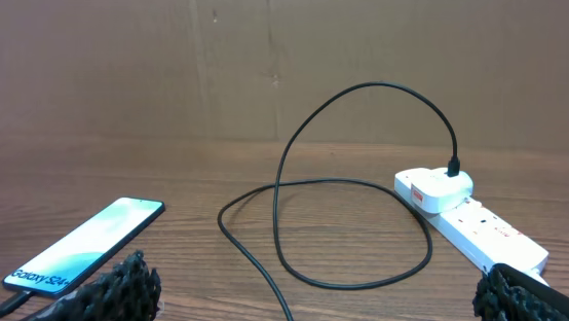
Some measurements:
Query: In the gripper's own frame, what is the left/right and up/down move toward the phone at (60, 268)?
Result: 28cm to the left / 18cm down.
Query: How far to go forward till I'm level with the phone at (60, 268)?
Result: 19cm.
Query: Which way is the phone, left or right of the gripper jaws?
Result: Left.
